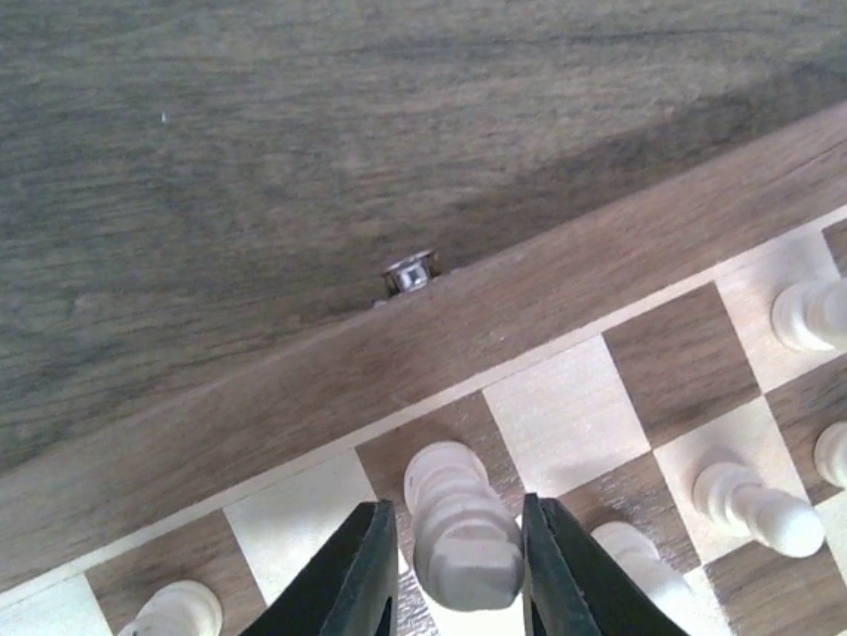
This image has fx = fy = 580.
[request] Let me know the depth of the pawn seen at (x=730, y=494). Roughly is fine. Don't use digits.
[reply] One hundred twenty-six millimetres.
[request] i need the depth for the board
Roughly is fine. Don't use digits.
[reply] One hundred thirty-four millimetres.
[request] The pawn seen at (x=730, y=494) length? Roughly is fine. Don't use digits.
[reply] Twenty-eight millimetres.
